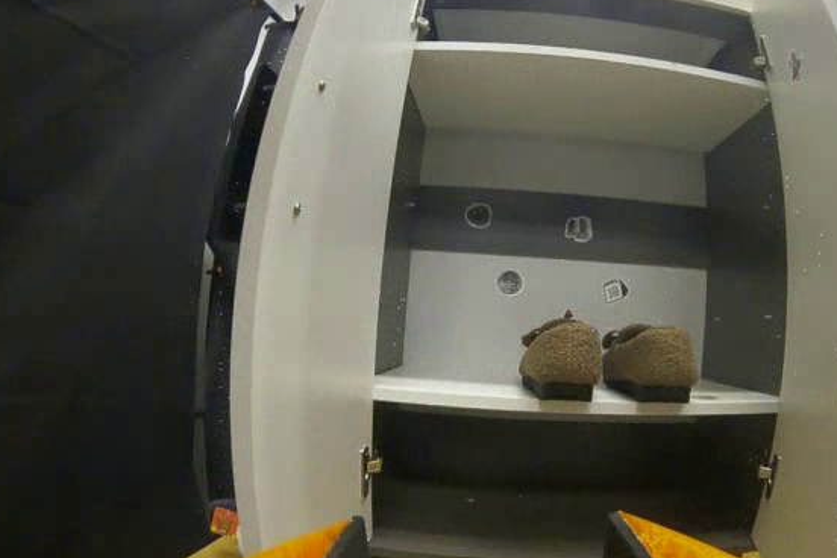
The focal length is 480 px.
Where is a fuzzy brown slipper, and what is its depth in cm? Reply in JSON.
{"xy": [563, 343], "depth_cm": 45.8}
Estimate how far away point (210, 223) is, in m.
1.003
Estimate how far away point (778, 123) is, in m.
0.476
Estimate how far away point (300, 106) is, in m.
0.251
